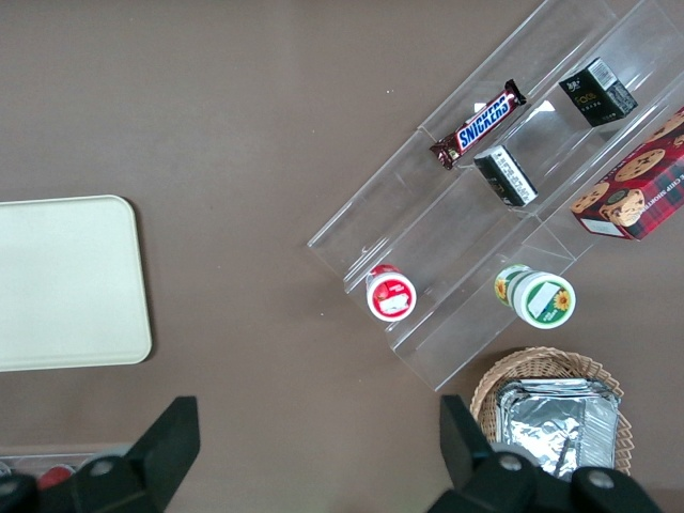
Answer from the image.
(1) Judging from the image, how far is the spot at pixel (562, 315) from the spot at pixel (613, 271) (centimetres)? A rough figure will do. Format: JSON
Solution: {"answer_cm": 31}
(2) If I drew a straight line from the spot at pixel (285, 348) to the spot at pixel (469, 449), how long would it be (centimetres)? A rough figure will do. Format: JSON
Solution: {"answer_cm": 56}
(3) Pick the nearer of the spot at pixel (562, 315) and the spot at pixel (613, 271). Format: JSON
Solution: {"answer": "spot at pixel (562, 315)"}
